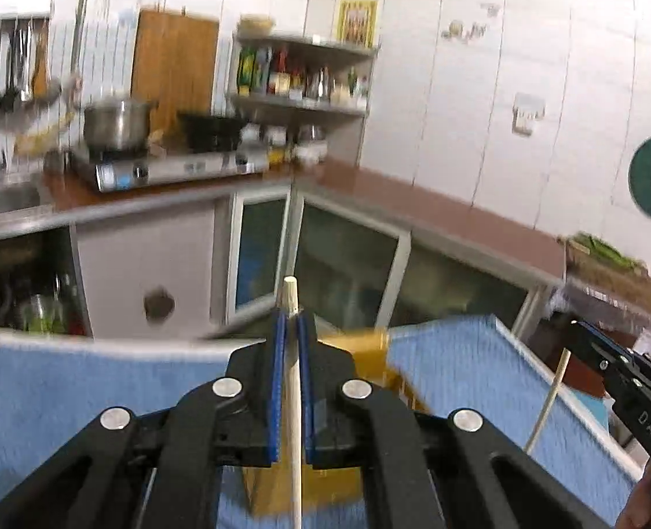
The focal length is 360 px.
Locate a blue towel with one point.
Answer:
[1, 401]

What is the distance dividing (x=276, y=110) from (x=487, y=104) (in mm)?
1115

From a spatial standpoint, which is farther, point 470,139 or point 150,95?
point 470,139

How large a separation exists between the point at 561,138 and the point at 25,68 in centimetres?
214.5

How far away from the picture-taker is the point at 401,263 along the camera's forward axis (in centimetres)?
125.5

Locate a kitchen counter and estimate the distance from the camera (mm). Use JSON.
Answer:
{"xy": [175, 199], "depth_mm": 1026}

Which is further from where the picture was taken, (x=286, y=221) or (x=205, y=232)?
(x=286, y=221)

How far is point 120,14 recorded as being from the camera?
1019mm

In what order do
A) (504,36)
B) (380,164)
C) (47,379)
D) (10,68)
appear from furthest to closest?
1. (380,164)
2. (504,36)
3. (10,68)
4. (47,379)

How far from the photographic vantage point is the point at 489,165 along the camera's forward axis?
1489 mm

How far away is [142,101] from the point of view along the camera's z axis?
0.991 meters

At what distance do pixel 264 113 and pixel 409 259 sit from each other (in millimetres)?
1151

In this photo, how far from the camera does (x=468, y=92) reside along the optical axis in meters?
1.439

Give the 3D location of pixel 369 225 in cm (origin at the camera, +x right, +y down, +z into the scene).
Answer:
(16.2, -14.2, 129.5)

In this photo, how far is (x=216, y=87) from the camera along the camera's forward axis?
157.9 centimetres

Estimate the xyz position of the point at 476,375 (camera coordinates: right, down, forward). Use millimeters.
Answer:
(250, 184, 534)

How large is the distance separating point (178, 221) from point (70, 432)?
3.160 ft

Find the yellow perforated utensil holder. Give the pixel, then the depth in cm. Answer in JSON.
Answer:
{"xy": [363, 355], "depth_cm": 31.1}

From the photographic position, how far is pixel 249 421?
0.075m

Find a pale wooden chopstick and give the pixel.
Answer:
[293, 442]

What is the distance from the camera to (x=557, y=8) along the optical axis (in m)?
1.024
